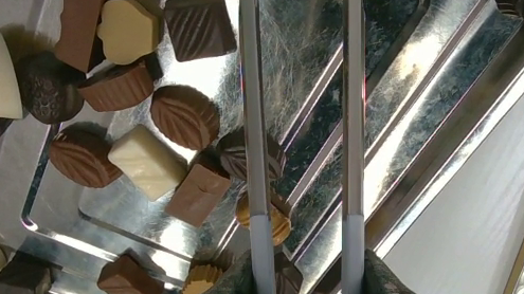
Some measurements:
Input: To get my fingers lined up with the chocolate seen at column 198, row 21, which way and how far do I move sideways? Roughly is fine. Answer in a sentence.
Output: The lateral shift required before the jaws line up with the chocolate seen at column 198, row 21 is 5 centimeters to the left.
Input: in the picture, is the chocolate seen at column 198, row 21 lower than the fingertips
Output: No.
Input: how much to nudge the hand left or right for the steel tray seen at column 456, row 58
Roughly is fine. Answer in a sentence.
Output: The off-center distance of the steel tray seen at column 456, row 58 from the gripper centerline is 7 centimeters to the right.
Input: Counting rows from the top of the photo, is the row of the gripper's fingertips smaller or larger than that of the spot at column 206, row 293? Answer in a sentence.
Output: The row number is smaller for the gripper's fingertips.
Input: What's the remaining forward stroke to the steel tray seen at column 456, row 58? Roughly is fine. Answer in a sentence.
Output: In the pointing direction, the distance still to close between the jaws and the steel tray seen at column 456, row 58 is 11 centimeters.
